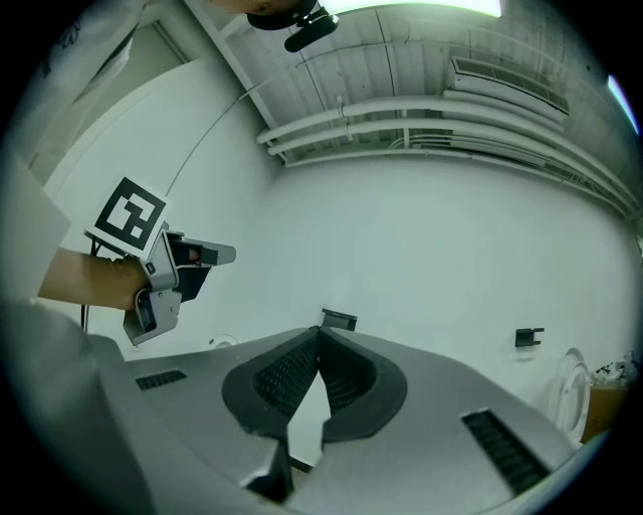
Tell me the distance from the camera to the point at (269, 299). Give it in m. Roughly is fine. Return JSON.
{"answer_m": 1.0}
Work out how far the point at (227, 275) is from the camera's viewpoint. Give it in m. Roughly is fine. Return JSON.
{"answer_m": 1.3}
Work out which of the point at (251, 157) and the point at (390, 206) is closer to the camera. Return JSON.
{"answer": "point at (390, 206)"}
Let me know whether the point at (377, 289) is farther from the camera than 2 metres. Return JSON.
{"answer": false}
